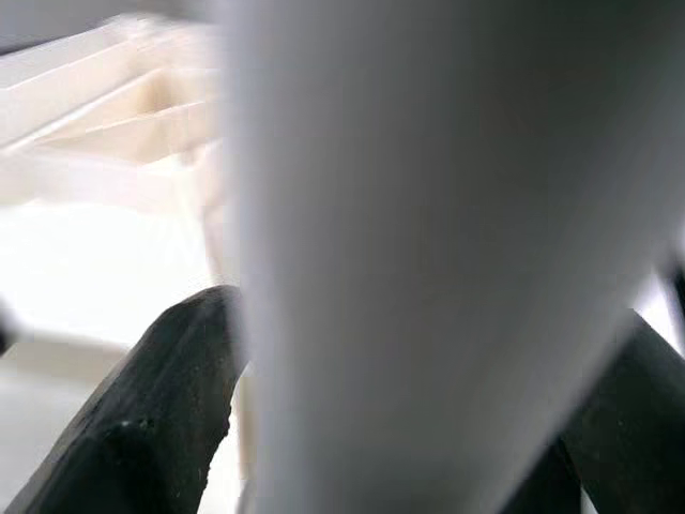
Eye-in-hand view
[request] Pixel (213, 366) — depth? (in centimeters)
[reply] 7.3 centimeters
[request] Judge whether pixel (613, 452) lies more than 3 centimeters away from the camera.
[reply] yes
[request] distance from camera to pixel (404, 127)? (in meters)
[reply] 0.050 meters
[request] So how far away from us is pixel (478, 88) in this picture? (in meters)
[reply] 0.049 meters
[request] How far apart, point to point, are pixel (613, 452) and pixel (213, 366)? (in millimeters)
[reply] 65 millimeters
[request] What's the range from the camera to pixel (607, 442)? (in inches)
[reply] 2.7 inches
